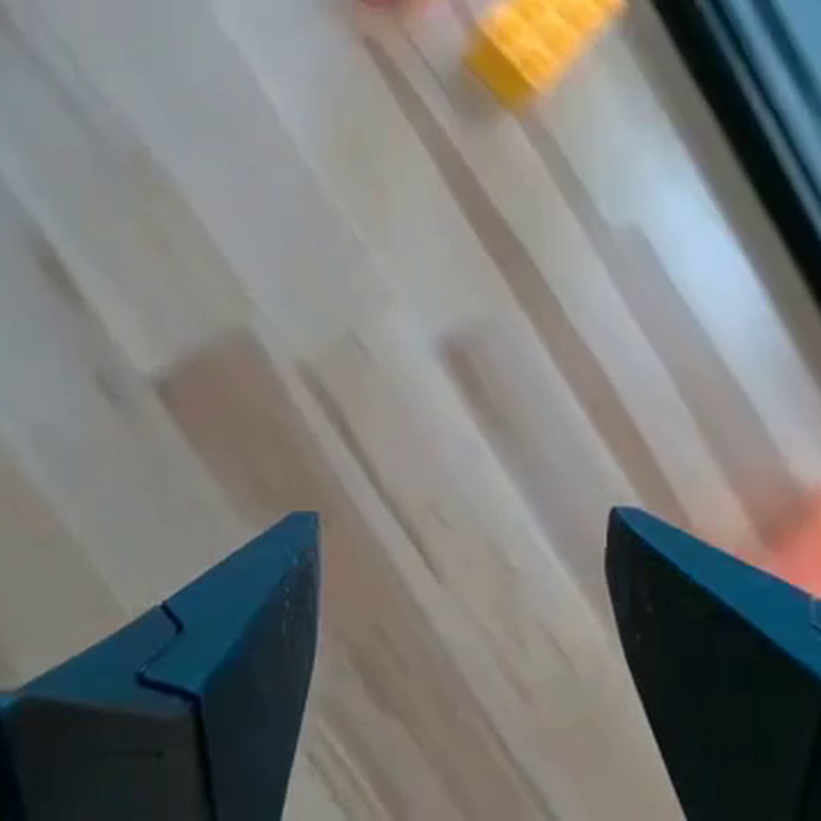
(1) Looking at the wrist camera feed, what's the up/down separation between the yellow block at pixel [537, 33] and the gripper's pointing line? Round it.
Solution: 4 in up
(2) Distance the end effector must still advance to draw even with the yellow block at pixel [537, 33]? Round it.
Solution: 9 in
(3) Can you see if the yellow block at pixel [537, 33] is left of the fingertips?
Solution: no
